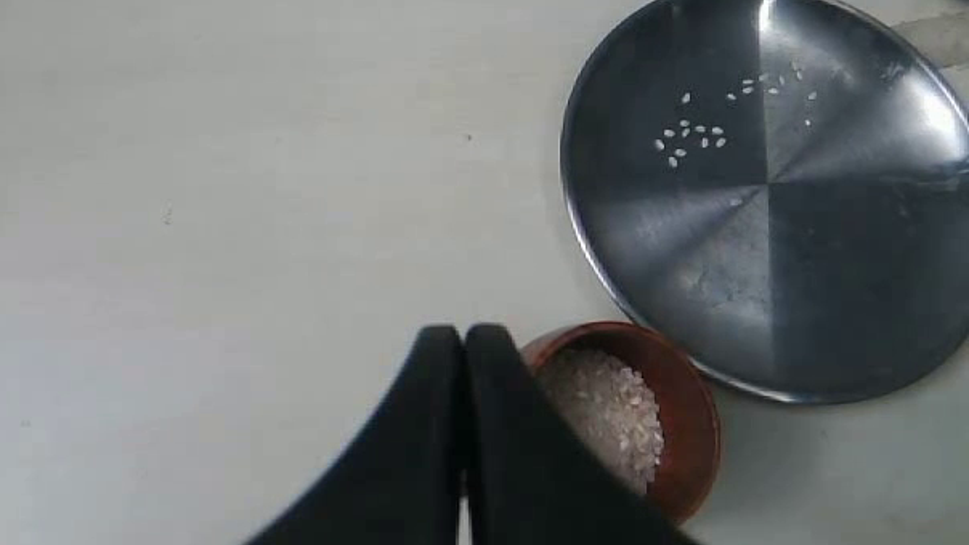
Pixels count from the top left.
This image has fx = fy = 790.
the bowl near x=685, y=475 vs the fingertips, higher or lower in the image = Lower.
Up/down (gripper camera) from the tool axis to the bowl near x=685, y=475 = Down.
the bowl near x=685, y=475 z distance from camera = 28 cm.
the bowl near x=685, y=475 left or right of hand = Right.
